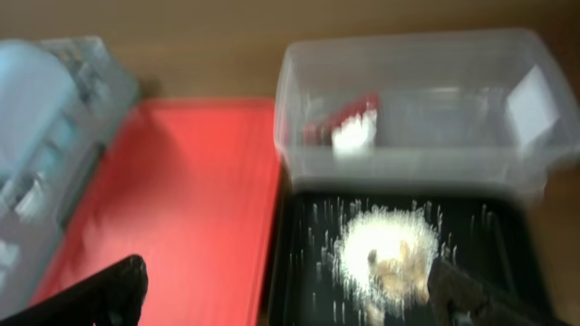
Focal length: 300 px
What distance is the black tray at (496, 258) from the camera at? 33.0 cm
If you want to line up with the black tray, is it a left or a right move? right
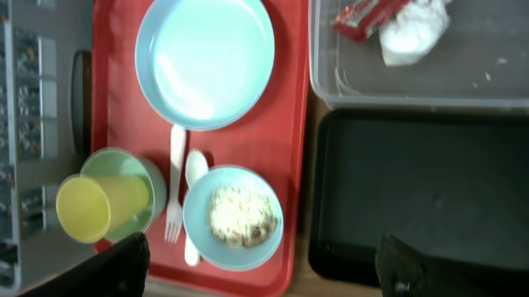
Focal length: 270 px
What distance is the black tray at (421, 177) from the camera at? 29.2 cm
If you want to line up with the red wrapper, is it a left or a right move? right
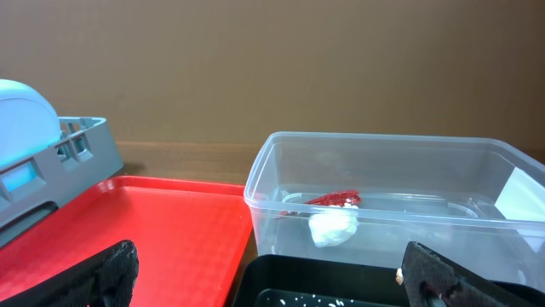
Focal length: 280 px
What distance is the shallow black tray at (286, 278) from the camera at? 28.6 cm
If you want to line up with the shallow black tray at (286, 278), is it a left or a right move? right
